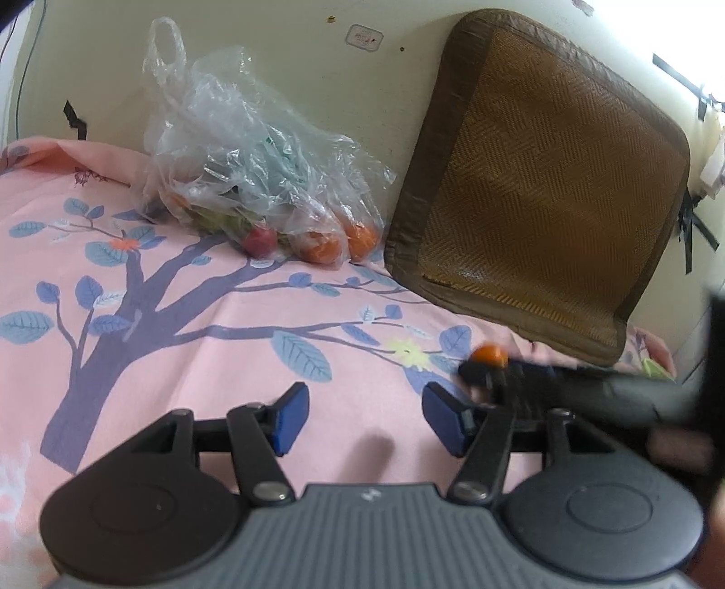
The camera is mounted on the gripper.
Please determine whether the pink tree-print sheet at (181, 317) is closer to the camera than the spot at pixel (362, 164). Yes
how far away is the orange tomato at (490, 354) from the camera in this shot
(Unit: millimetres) 219 mm
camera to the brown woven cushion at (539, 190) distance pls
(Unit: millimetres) 322 mm
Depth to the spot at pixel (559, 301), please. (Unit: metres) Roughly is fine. 0.39 m
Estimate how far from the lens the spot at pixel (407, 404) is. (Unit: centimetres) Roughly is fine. 19 cm
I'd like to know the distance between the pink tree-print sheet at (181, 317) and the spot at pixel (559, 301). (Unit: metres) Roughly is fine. 0.42 m
